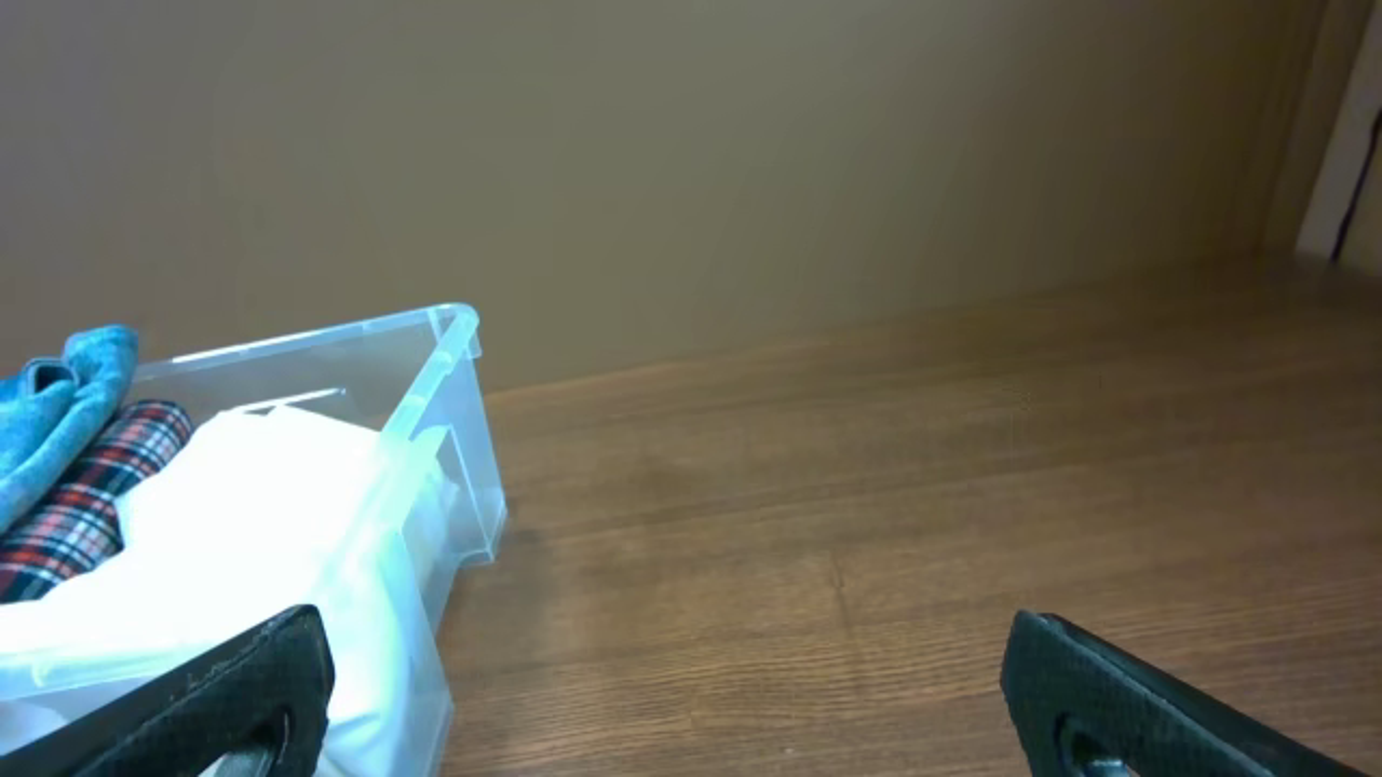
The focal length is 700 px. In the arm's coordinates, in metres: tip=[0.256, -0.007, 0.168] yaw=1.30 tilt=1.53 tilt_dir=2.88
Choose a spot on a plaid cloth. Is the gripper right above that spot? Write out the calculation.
Plaid cloth: pixel (98, 508)
Where the gripper would land: below the picture
Error right in the picture ≈ -0.300 m
Error up in the picture ≈ 0.200 m
Picture right, in the arm's axes = (cos(yaw), sin(yaw)) = (cos(1.30), sin(1.30)) = (0.267, 0.964)
Picture up, in the arm's axes = (-sin(yaw), cos(yaw)) = (-0.964, 0.267)
Move = error right × picture right + error up × picture up = -0.300 × (0.267, 0.964) + 0.200 × (-0.964, 0.267) = (-0.273, -0.236) m
Goal = tip + move = (0.256, -0.007) + (-0.273, -0.236) = (-0.017, -0.243) m
Length of the move = √((-0.273)² + (-0.236)²) = 0.361 m
Lined up (within 0.02 m)? 0.361 ≥ 0.02, so no
